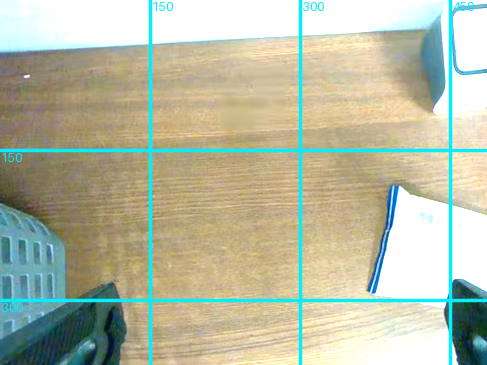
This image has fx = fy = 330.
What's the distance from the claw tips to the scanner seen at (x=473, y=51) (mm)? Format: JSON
{"estimate_mm": 435}

